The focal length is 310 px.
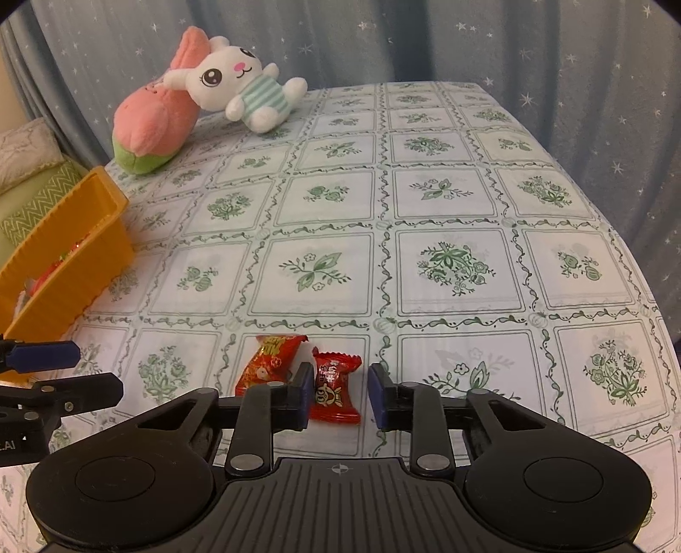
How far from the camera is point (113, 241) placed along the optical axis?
244 mm

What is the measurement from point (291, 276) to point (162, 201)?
24.0 cm

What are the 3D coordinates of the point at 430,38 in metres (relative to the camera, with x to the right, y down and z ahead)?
(0.175, -0.467, 0.476)

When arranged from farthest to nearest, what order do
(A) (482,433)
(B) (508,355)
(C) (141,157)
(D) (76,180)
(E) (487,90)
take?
(D) (76,180)
(E) (487,90)
(C) (141,157)
(B) (508,355)
(A) (482,433)

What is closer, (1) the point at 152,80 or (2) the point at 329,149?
(2) the point at 329,149

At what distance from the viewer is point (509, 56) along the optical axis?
1.434 feet

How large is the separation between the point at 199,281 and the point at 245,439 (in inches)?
8.11

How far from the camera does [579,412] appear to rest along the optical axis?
129 mm

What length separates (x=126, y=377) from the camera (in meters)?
0.19

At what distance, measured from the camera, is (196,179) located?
14.17 inches

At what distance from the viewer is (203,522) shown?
0.04m

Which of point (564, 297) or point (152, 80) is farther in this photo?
point (152, 80)

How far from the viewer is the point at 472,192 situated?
255 mm

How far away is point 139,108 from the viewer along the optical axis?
343mm

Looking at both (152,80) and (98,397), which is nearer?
(98,397)

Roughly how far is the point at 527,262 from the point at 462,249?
0.165ft

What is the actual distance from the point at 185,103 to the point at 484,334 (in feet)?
1.57

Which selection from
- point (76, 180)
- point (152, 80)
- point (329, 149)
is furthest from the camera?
point (76, 180)

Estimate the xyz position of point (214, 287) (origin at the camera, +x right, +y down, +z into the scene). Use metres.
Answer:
(-0.098, 0.008, 0.235)

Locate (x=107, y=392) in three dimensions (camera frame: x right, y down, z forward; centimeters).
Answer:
(-12.1, 5.8, 12.4)

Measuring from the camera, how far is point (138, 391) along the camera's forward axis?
0.18 metres

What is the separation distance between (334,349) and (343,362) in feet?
0.09

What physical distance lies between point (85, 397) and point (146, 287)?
0.515 feet
